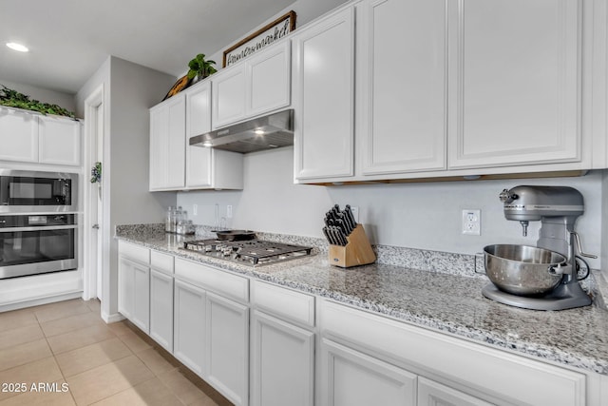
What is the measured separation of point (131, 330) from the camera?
2994 mm

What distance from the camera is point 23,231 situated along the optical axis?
136 inches

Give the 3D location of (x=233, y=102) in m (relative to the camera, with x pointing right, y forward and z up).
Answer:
(-0.52, 2.22, 0.74)

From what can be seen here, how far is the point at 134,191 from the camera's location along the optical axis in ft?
10.7

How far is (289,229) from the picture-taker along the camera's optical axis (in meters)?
2.32

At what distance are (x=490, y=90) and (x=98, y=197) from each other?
4312mm

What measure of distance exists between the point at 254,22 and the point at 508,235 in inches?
95.7

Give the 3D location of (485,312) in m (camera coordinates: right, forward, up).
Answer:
(0.60, 1.01, -0.36)

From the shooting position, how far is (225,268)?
1.73 metres

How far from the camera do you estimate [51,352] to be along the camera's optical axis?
256cm

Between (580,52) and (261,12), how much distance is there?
7.07 feet

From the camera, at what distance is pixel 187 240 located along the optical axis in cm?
283

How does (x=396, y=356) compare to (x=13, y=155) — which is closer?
(x=396, y=356)

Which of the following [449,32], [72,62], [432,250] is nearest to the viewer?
[449,32]

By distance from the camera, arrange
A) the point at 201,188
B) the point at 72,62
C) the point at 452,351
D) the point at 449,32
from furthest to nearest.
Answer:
the point at 72,62, the point at 201,188, the point at 449,32, the point at 452,351

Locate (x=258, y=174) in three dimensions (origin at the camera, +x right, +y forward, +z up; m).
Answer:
(-0.38, 2.57, 0.24)

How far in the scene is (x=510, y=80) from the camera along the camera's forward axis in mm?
1096

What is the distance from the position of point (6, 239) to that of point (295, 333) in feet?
12.6

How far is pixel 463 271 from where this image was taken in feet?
4.78

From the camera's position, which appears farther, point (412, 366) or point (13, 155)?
point (13, 155)

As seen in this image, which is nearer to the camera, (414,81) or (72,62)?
(414,81)

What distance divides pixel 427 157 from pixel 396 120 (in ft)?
0.76

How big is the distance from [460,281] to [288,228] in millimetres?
1277
